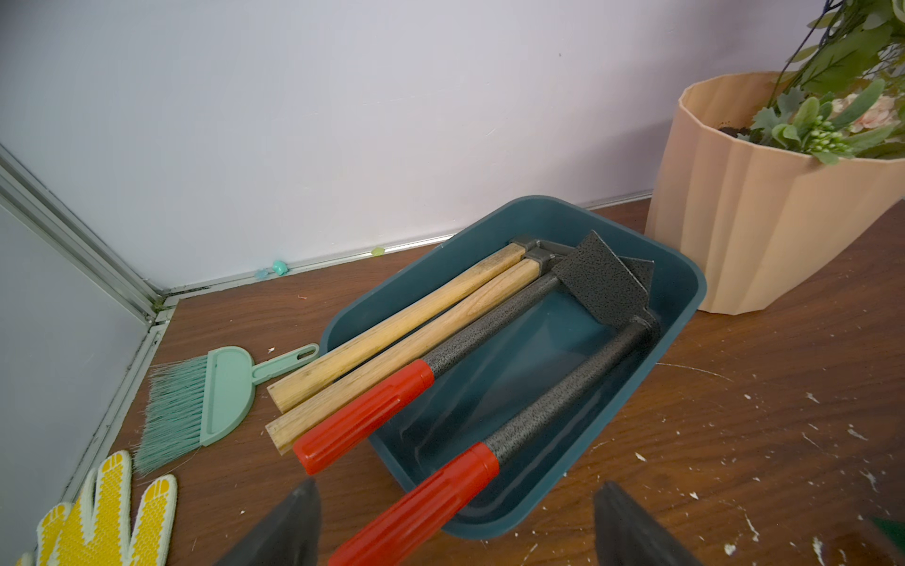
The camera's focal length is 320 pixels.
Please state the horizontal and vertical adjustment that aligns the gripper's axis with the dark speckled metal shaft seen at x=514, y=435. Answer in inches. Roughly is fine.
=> right: 2 inches, down: 4 inches
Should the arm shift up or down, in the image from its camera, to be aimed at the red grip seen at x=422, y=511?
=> down
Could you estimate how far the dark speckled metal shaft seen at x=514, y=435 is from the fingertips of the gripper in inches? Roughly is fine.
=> roughly 6 inches
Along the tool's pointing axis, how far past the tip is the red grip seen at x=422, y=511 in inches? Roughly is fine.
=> roughly 2 inches
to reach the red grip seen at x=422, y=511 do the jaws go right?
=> no
